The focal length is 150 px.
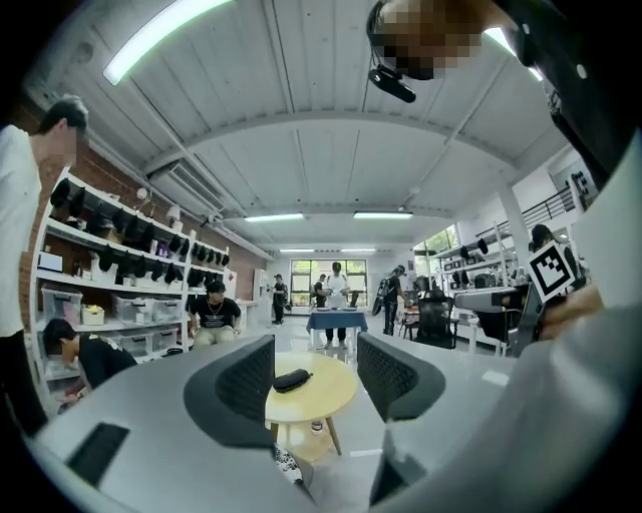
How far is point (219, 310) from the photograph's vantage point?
1686 millimetres

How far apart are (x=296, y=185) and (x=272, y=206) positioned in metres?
0.970

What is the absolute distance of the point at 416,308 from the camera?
2.977 metres

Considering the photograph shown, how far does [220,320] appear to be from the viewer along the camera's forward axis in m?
1.691

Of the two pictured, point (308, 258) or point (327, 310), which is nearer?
point (327, 310)

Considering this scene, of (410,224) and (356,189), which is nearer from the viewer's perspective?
(356,189)

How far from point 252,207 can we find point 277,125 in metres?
2.324

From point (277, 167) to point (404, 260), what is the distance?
5747 millimetres

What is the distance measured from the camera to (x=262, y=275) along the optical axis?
5.751 meters

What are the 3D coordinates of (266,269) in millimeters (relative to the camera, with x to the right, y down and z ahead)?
(-2266, 417, 6079)

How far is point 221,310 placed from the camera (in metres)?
1.713

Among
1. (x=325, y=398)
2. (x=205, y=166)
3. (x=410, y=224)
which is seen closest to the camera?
(x=325, y=398)

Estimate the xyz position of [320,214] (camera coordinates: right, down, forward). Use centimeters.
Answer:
(-1.0, -97.3, 325.5)

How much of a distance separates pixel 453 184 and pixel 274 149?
321.8cm

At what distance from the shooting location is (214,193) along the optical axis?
8.046 ft

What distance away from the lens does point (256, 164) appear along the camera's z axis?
203.2cm

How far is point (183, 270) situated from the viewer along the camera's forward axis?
192.6cm

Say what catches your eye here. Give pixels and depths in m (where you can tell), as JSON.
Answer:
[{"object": "table", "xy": [326, 401]}, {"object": "case", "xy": [291, 380], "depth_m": 0.522}]
